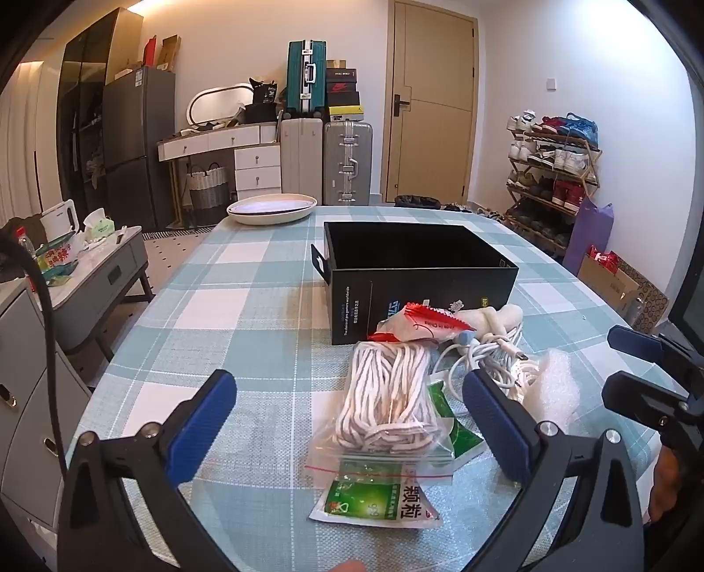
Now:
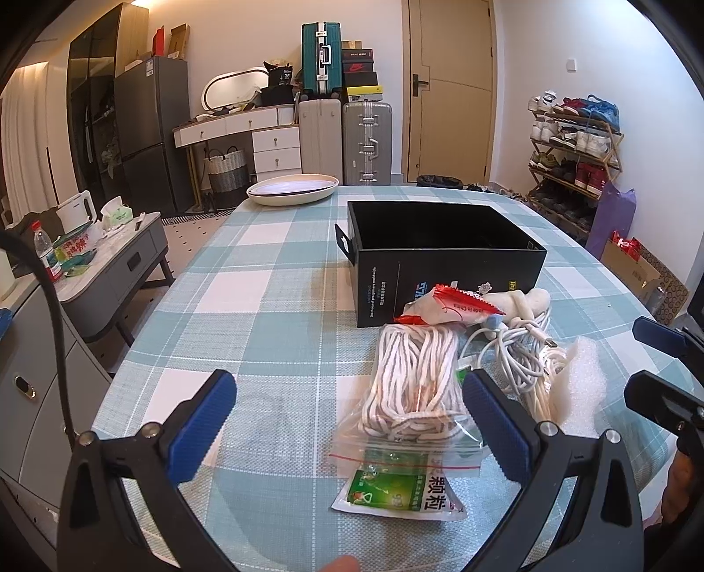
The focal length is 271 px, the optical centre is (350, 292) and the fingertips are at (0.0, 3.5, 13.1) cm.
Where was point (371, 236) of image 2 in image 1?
[345, 257]
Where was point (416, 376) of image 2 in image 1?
[388, 391]
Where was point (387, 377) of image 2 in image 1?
[360, 391]
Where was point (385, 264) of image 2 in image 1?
[359, 283]
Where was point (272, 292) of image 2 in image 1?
[249, 310]
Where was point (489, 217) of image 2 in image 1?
[463, 237]
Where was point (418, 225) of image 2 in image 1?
[392, 246]
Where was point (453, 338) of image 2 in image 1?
[425, 354]
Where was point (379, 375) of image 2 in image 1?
[352, 390]
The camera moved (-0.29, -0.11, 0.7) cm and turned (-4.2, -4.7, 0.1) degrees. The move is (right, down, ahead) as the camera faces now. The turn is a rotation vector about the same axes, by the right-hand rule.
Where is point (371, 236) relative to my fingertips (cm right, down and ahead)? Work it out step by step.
In image 1: (345, 257)
Lens distortion: small
Without the rotation = (345, 257) rotated by (4.2, 4.7, -0.1) degrees = (367, 236)
Disparity in x = 367 - 371 = -4 px, too small to triangulate
Depth by eye ≈ 30.3 cm
Right of the camera = (x - centre x) · depth / focal length = (371 - 350) · 30.3 / 271 = 2.3 cm
Down from the camera = (y - centre y) · depth / focal length = (236 - 292) · 30.3 / 271 = -6.3 cm
Offset = (right, down, depth) - fingertips = (2.3, -6.3, 30.3) - (0.0, 3.5, 13.1) = (2.3, -9.8, 17.2) cm
Between the fingers? no
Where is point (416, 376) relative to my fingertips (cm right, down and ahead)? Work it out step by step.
In image 1: (388, 391)
Lens distortion: small
Without the rotation = (388, 391) rotated by (4.2, 4.7, -0.1) degrees = (410, 370)
Disparity in x = 410 - 416 = -6 px, too small to triangulate
Depth by eye ≈ 14.7 cm
Right of the camera ≈ 3.8 cm
Down from the camera ≈ 4.8 cm
Offset = (right, down, depth) - fingertips = (3.8, 4.8, 14.7) - (0.0, 3.5, 13.1) = (3.8, 1.3, 1.6) cm
Between the fingers? maybe
